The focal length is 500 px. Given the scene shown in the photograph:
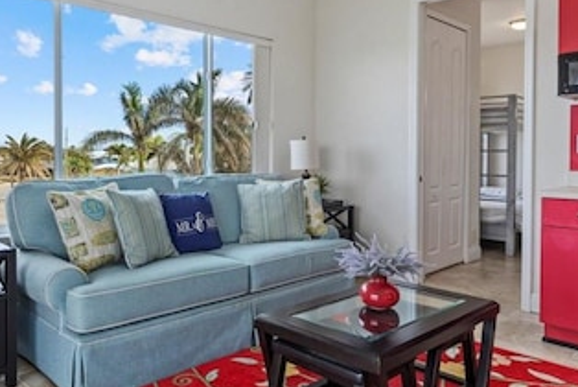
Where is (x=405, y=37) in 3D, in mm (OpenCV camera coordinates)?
(989, -1361, 4443)

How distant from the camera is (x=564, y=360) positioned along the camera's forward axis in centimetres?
303

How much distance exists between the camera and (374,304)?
2.19m

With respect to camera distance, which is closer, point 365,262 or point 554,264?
point 365,262

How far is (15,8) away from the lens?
9.61 ft

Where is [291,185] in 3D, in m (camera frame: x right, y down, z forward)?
(0.00, -0.07, 3.77)

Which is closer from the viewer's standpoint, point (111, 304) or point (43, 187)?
point (111, 304)

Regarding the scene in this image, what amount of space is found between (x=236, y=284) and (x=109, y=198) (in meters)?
0.86

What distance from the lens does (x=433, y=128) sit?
15.6ft

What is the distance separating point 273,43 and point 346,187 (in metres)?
1.53

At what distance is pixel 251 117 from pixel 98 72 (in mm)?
1547

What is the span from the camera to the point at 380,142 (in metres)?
4.68

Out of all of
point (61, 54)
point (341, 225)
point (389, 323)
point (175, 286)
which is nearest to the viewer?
point (389, 323)

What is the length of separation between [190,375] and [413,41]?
3264mm

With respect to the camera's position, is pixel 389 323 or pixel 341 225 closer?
pixel 389 323

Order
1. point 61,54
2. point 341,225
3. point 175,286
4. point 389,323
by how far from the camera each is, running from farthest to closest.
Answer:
point 341,225 > point 61,54 > point 175,286 > point 389,323

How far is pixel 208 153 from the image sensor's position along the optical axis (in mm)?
4287

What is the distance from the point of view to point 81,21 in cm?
327

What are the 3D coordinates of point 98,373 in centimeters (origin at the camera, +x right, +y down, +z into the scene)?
(-87, 80, 224)

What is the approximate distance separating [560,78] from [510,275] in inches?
83.9

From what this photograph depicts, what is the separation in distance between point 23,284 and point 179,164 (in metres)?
1.78

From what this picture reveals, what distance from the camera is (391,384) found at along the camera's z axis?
259 centimetres

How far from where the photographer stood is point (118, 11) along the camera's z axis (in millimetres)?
3447
